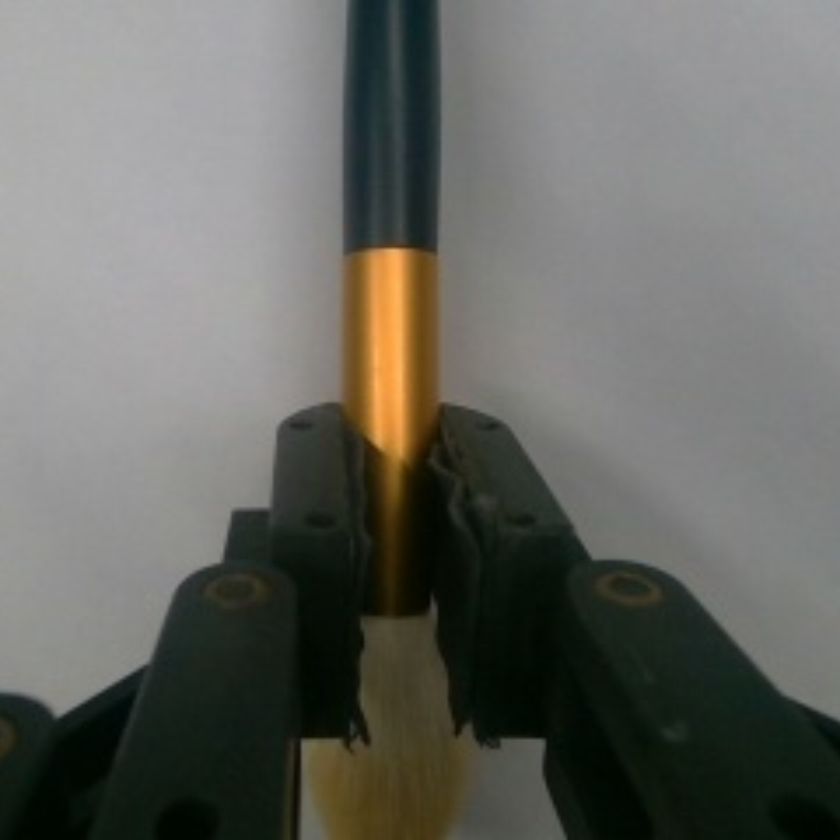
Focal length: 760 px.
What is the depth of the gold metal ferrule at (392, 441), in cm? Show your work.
Actual span ≈ 4.2 cm
Opposite edges: (392, 250), (392, 614)
Span in pixels = 614 − 250 = 364 px
Depth = focal length × actual span ÷ span in pixels = 760 × 4.2 ÷ 364 = 8.8 cm
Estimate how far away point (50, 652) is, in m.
0.128
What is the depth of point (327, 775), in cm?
8.7
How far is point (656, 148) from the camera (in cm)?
11.7
